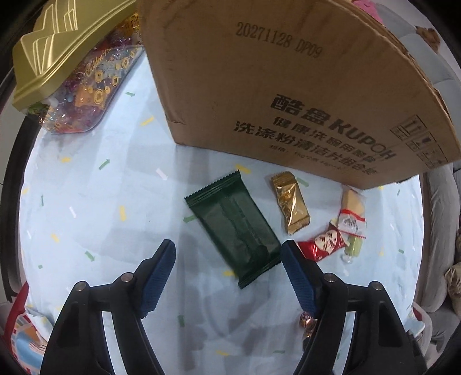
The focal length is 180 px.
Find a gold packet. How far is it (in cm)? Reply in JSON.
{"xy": [291, 206], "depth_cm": 15.6}
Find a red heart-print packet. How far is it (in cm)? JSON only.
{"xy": [322, 245], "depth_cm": 14.3}
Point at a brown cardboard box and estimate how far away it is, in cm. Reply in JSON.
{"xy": [288, 86], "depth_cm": 6.8}
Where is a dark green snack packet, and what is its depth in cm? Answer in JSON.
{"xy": [235, 227], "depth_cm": 14.7}
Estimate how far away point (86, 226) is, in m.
0.138
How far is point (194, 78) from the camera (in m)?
0.073
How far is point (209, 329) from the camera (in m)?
0.135
